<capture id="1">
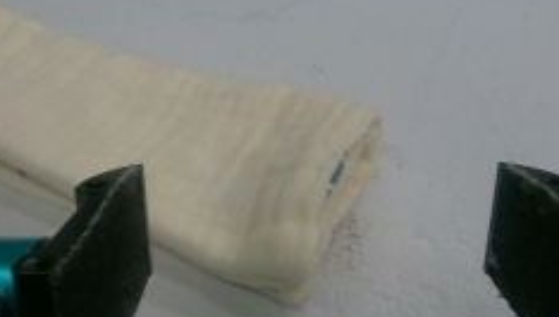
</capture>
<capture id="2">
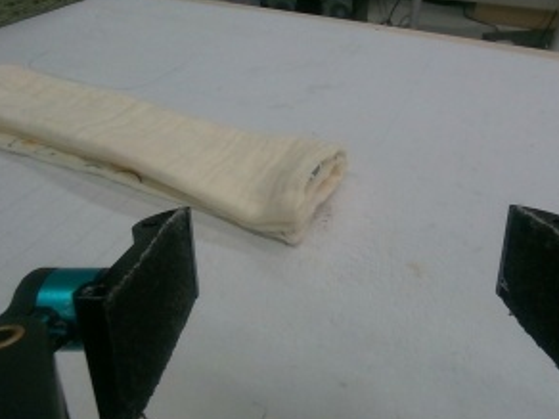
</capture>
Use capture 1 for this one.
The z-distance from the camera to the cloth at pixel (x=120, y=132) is 17.1 centimeters.
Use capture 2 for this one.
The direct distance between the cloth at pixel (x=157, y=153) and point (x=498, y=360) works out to 20.3 centimeters.
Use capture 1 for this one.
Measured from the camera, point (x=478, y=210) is 16.5 centimeters away.
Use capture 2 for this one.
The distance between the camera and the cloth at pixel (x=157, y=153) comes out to 24.6 centimeters.
